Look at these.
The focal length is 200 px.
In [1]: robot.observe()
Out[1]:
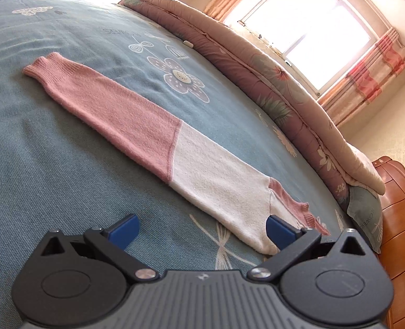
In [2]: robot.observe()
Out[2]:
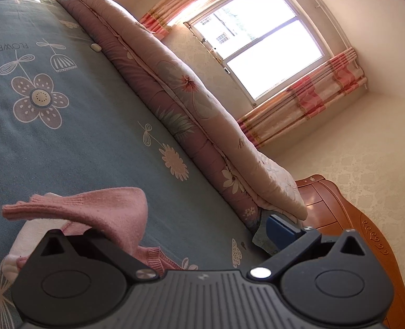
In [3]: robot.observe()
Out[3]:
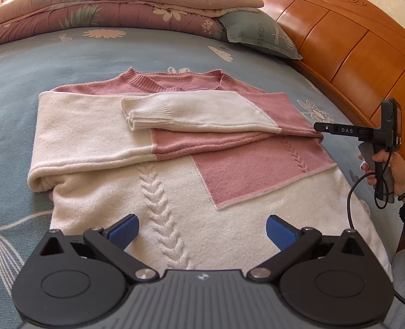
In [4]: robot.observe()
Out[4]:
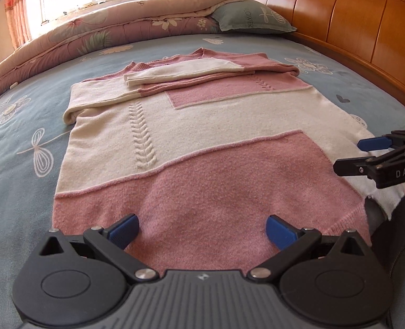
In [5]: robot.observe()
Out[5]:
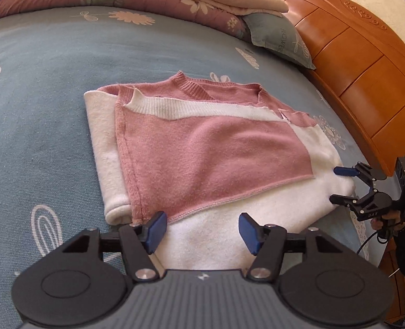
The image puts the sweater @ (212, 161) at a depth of 21.4cm.
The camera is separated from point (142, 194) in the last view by 15.1cm.
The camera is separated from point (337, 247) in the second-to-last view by 6.5cm.
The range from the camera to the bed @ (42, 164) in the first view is 11.6cm.
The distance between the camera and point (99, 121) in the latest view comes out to 18.0cm.
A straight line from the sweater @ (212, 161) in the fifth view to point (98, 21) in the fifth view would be 48.0cm long.
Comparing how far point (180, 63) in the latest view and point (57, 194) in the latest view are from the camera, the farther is point (180, 63) in the latest view.
